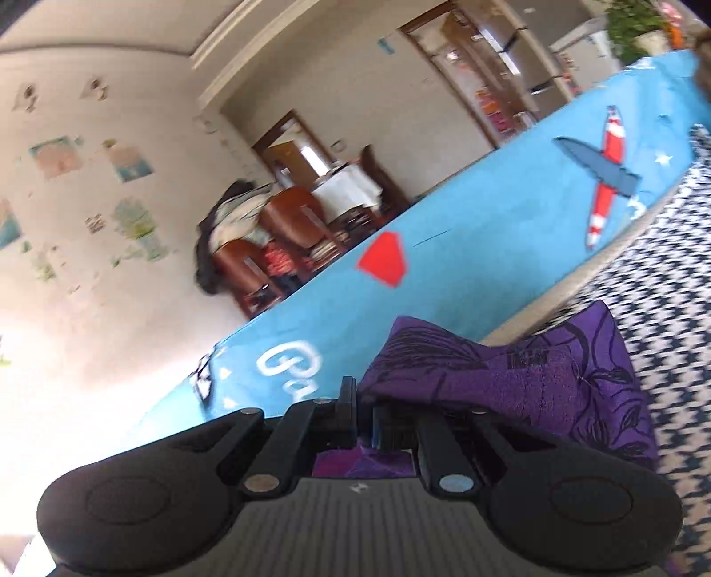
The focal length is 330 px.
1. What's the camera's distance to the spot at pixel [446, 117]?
3.35 meters.
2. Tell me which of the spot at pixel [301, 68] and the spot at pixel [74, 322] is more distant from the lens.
The spot at pixel [301, 68].
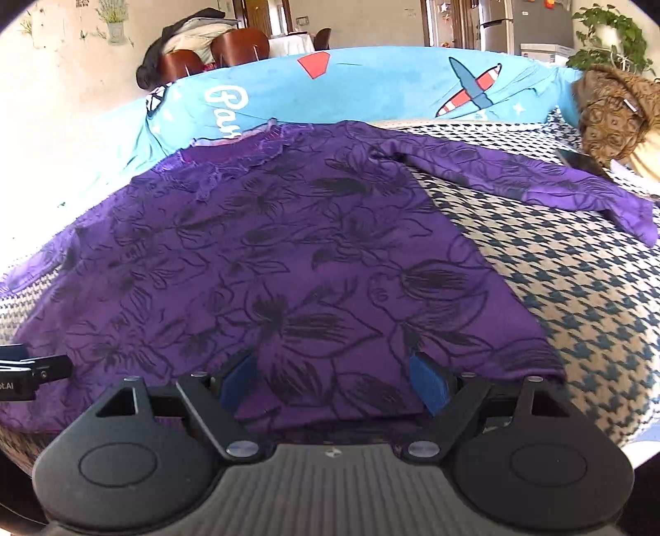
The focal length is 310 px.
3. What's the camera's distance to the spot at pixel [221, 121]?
0.49 meters.
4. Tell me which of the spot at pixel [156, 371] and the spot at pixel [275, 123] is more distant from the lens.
The spot at pixel [275, 123].
